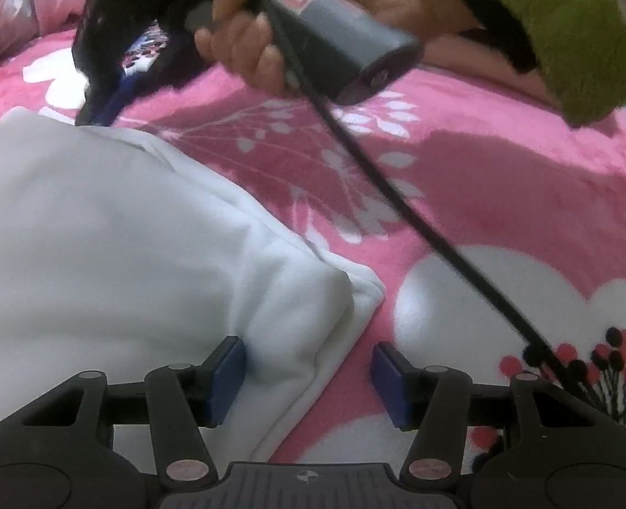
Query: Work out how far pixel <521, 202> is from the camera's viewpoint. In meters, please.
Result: approx. 0.196 meters
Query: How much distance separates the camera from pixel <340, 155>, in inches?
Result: approx. 8.9 inches
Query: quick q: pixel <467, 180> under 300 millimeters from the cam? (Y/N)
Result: Y
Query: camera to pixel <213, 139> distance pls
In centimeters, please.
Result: approx. 24.8 centimeters
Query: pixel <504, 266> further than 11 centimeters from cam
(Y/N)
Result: Y
